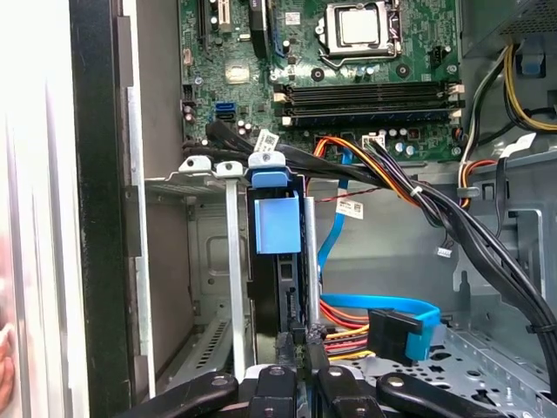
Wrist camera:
closer to camera: the disk at column 277, row 252 or the point at column 475, row 78?
A. the point at column 475, row 78
B. the disk at column 277, row 252
B
Which object has the greater depth, the point at column 291, row 203 or the point at column 220, row 71?
A. the point at column 291, row 203
B. the point at column 220, row 71
B
Estimate, in the real 3D scene, the distance from the disk at column 277, row 252 to the point at column 516, row 203.
A. 3 in
B. 7 in
C. 2 in
D. 5 in
B
Which has more distance from the camera: the point at column 200, row 70 or the point at column 104, row 151?
A. the point at column 200, row 70
B. the point at column 104, row 151
A
Would you say the point at column 413, row 138 or the point at column 516, row 203 is farther from the camera?
A. the point at column 413, row 138
B. the point at column 516, row 203
A
